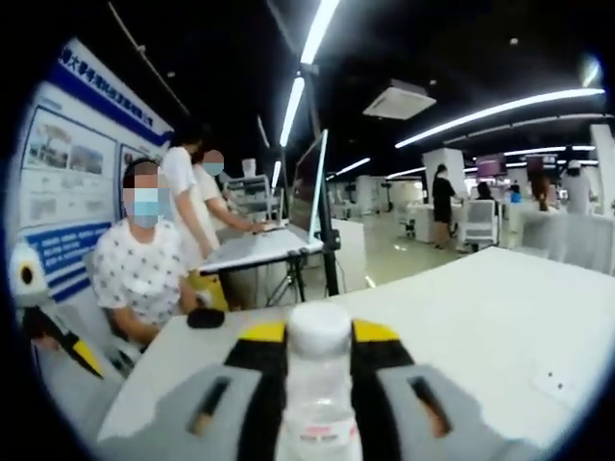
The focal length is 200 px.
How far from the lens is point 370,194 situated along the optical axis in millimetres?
5427

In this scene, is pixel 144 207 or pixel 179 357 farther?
pixel 144 207

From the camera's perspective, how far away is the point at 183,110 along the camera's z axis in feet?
7.356

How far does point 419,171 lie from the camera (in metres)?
5.191

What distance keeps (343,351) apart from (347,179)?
558.5cm

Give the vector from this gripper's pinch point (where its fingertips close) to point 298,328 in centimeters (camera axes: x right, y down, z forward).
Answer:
(-2.1, -0.5, -3.0)

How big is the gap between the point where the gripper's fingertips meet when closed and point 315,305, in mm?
21

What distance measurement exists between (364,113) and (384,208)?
3133 millimetres

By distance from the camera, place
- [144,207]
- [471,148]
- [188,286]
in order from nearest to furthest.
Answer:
[144,207]
[188,286]
[471,148]

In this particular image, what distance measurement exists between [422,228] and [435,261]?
4.023ft

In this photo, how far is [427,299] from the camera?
1.305 ft

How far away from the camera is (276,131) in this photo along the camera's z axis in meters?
3.719

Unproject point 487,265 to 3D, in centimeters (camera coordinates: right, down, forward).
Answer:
(57.1, 10.9, 48.5)

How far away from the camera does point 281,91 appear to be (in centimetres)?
237.4

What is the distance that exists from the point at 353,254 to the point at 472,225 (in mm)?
1656

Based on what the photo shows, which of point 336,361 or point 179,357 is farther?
point 179,357

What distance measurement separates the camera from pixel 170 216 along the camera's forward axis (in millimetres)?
716

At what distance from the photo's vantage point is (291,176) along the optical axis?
4.822 meters

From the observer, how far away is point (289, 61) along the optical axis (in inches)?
67.26

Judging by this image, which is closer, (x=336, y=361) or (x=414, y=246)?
(x=336, y=361)

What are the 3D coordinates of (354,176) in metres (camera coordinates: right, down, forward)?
(1.035, -1.572, 5.359)

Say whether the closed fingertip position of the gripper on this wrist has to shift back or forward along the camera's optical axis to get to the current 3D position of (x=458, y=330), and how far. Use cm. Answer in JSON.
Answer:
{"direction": "forward", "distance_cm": 13.1}

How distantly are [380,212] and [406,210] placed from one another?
121.8 cm

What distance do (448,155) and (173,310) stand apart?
6.260 metres

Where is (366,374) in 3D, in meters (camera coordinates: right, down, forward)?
(0.020, 0.056, 0.063)

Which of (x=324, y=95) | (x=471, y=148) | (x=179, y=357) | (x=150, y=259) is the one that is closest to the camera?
(x=179, y=357)

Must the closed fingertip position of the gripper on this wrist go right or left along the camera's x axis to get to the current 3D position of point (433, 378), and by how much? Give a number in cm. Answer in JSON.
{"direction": "right", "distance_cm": 3.1}
